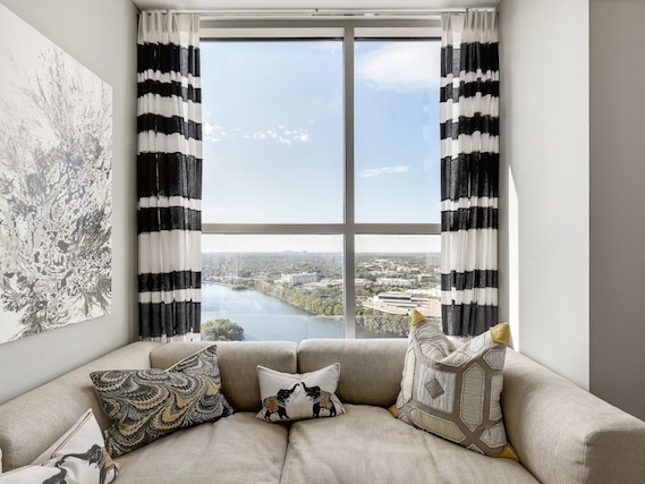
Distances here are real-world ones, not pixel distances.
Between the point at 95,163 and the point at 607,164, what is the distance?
2249 millimetres

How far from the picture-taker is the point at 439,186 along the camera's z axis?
3026 millimetres

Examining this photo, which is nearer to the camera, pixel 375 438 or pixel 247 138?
pixel 375 438

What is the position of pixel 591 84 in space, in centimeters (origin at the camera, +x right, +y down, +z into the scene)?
(105, -62, 186)

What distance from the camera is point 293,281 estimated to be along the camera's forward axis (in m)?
3.06

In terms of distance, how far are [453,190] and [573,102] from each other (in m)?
0.92

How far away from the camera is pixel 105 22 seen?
2437 millimetres

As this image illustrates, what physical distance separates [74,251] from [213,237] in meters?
1.04

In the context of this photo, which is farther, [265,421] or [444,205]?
[444,205]

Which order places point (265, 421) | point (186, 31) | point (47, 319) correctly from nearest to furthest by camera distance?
point (47, 319)
point (265, 421)
point (186, 31)

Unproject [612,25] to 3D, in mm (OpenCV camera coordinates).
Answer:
(1138, -850, 1861)

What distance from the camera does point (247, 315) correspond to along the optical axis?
304cm

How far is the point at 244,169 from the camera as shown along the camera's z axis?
3.03m

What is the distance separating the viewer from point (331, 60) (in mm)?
3040

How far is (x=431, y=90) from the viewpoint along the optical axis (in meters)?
3.04

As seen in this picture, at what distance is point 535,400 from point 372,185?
5.34ft

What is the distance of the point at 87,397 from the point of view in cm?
184

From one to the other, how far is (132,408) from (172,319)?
96 centimetres

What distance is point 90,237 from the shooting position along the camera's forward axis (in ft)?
7.25

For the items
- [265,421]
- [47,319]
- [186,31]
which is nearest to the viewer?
[47,319]

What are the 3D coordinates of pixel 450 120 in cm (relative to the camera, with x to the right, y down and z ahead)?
(78, -74, 287)

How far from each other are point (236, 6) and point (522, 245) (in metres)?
2.13
